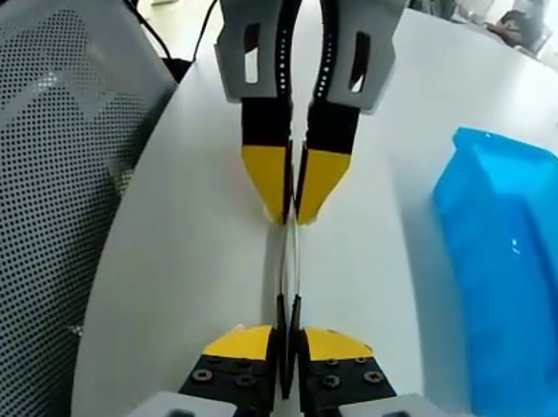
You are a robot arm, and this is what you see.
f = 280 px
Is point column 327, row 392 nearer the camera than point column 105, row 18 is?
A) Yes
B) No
A

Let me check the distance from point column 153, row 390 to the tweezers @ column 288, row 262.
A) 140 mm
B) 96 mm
B

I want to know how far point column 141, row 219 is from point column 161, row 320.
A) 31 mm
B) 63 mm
B

